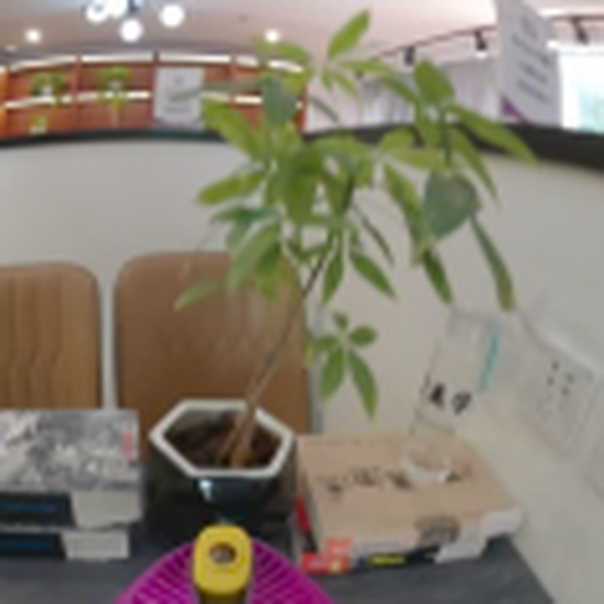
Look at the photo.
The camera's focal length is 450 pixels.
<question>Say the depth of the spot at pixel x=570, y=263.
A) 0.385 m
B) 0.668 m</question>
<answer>A</answer>
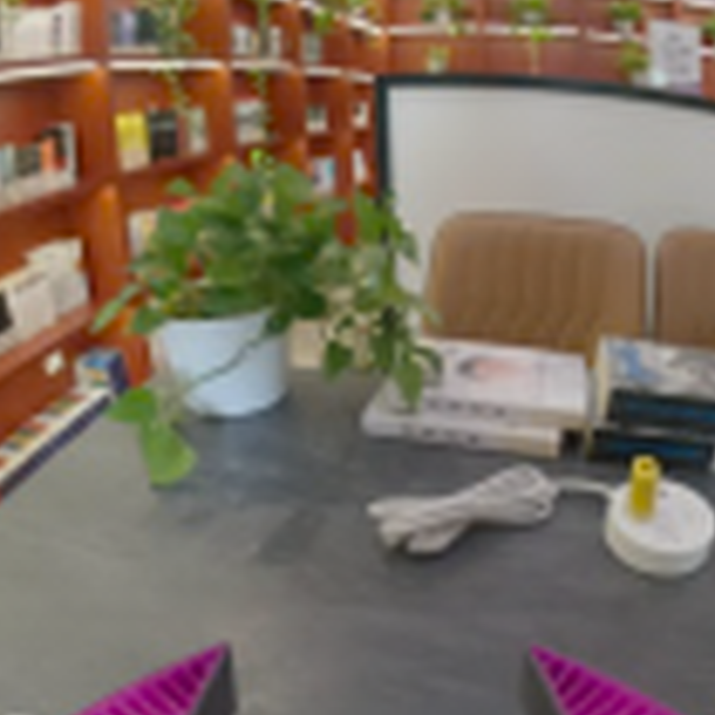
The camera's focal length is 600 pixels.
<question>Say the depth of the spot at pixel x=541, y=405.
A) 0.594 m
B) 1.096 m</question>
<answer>A</answer>
